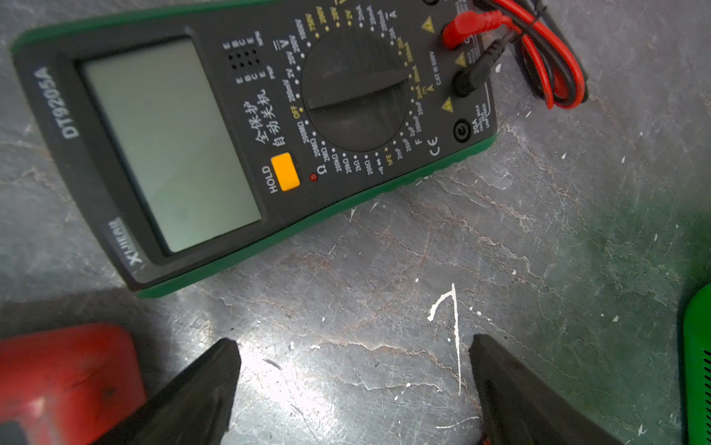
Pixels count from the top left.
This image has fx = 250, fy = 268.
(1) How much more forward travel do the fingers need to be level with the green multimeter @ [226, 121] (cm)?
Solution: About 3.1 centimetres.
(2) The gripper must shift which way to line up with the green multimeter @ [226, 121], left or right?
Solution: Left.
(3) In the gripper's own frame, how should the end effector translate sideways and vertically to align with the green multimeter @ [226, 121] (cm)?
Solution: Left 4.6 centimetres, then up 7.5 centimetres.
